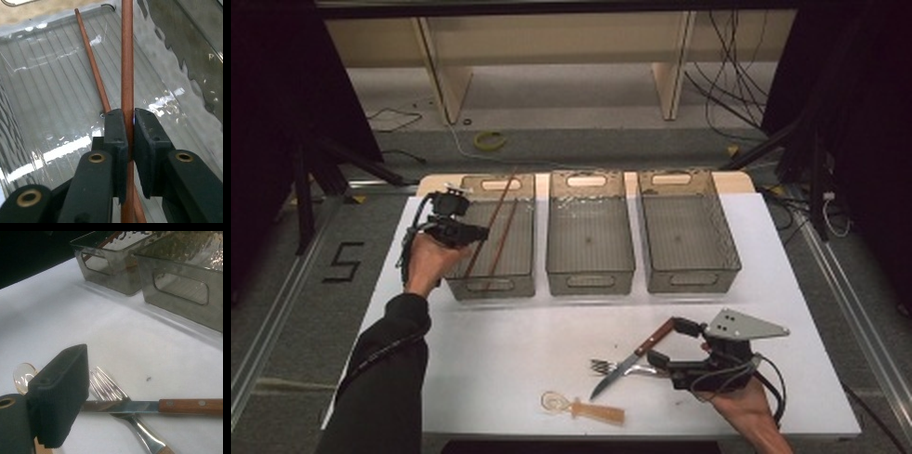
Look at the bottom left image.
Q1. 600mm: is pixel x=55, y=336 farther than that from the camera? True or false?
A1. false

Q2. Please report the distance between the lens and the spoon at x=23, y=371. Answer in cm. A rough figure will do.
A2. About 26cm.

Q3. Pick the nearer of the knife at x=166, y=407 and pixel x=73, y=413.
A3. Looks like pixel x=73, y=413.

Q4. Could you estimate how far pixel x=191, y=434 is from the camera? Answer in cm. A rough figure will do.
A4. About 16cm from the camera.

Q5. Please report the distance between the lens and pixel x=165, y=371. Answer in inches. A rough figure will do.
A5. Looks like 8in.

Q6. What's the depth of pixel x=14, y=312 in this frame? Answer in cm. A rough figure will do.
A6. I'd estimate 40cm.

